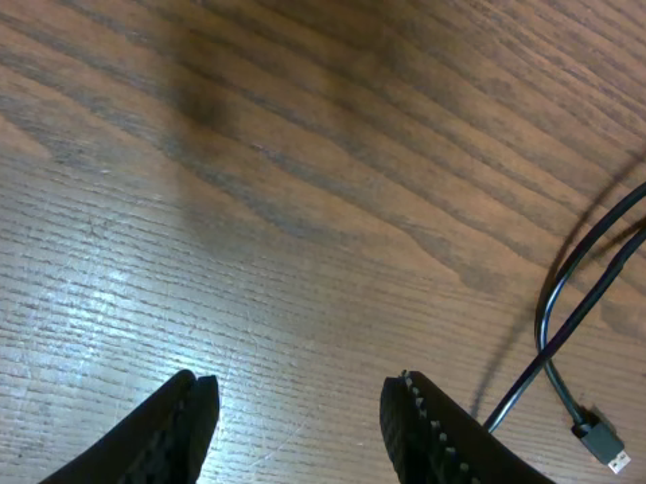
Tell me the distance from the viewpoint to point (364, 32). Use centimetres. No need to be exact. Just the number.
15

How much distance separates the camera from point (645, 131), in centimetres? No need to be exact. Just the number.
20

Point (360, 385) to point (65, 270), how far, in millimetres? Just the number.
125

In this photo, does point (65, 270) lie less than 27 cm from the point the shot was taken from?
Yes.

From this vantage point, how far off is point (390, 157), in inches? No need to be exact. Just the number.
7

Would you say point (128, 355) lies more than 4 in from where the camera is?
Yes.

